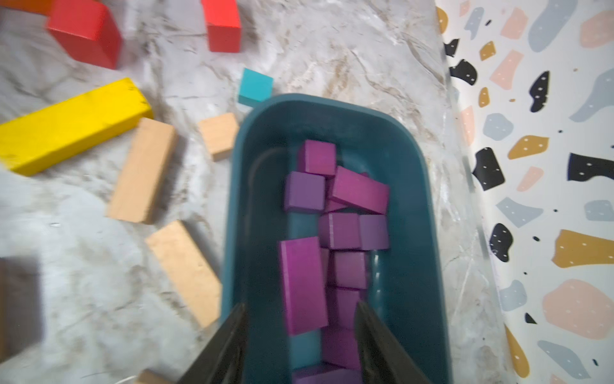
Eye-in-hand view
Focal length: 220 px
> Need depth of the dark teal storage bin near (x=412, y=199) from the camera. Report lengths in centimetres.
Around 20 cm.
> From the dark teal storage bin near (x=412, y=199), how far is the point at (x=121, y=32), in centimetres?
It's about 29 cm.
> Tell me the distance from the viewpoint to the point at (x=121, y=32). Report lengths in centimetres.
It's roughly 19 cm from the lens.
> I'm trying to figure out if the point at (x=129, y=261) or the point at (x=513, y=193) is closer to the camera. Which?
The nearer one is the point at (x=129, y=261).
